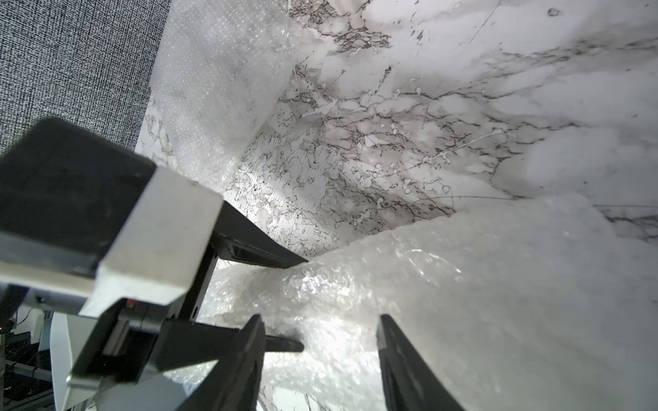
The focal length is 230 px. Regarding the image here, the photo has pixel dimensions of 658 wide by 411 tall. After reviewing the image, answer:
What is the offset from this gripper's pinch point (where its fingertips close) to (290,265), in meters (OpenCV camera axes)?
(-0.021, -0.009, 0.062)

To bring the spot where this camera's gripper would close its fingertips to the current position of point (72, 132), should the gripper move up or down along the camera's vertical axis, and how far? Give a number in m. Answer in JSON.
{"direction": "up", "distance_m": 0.070}

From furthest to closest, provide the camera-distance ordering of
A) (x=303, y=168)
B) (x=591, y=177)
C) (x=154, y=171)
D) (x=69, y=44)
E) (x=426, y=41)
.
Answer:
(x=69, y=44)
(x=303, y=168)
(x=426, y=41)
(x=591, y=177)
(x=154, y=171)

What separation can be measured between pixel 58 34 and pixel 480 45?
29.07 inches

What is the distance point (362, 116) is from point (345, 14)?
11.7cm

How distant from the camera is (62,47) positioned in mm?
473

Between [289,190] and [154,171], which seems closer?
[154,171]

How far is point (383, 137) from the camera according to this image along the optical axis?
0.218m

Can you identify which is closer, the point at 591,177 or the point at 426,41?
the point at 591,177

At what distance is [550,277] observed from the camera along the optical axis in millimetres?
145

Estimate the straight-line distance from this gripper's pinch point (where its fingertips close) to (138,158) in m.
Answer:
0.090

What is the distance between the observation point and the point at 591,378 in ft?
0.428

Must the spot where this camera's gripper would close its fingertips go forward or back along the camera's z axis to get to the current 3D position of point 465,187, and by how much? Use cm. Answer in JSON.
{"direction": "forward", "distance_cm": 8.2}

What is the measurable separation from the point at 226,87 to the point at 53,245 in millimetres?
369

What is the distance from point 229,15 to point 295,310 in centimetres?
44.8

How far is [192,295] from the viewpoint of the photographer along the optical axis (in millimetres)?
144

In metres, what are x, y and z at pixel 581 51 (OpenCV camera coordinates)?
(0.169, -0.089, 0.148)

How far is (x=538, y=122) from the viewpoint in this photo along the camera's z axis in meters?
0.157

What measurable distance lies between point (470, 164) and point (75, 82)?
764mm

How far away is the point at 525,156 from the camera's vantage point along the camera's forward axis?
6.26 inches

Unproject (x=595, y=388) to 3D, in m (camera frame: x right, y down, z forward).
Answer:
(0.154, 0.098, 0.129)

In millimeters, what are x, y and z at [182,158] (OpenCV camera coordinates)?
(-260, -74, 434)

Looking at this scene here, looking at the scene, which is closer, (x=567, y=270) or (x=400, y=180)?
(x=567, y=270)

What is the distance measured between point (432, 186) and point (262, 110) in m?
0.240

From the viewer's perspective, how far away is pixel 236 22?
14.67 inches

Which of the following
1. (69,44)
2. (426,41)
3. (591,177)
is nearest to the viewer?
(591,177)

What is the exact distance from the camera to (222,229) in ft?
0.440
